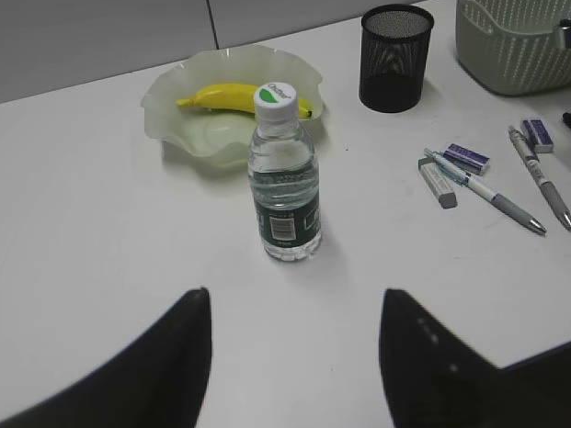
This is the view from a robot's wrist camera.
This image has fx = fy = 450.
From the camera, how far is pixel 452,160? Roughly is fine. 49 centimeters or so.
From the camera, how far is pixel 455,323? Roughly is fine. 37 centimeters or so.
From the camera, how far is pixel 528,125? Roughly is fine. 51 centimeters or so.
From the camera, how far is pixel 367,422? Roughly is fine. 33 centimeters or so.
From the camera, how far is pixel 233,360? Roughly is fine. 37 centimeters or so.
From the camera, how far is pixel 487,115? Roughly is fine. 54 centimeters or so.
